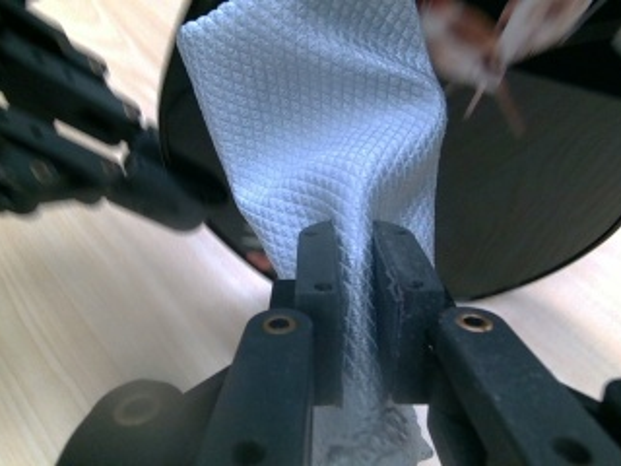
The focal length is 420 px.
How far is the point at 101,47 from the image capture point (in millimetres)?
350

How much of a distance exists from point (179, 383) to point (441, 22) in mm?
213

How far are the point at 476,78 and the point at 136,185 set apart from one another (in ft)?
0.400

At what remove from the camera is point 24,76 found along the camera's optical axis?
14.9 cm

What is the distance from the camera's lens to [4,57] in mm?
143

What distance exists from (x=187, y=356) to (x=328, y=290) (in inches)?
7.40

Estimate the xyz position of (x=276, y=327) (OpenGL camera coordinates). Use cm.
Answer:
(-0.6, -1.5, -6.9)

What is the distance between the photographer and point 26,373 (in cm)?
23.6

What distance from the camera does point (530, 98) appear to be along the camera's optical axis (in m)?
0.138

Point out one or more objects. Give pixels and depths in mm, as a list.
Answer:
- grey cloth (323, 125): 115 mm

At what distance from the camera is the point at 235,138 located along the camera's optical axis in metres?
0.117

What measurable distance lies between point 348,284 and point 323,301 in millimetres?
17

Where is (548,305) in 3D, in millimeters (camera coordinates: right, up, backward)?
(140, -43, -246)

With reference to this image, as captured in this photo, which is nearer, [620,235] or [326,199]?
[326,199]

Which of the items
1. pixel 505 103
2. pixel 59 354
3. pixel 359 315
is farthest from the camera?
pixel 59 354

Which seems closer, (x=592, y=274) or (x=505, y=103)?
(x=505, y=103)

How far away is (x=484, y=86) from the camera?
135mm

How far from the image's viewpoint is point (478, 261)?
0.216 metres
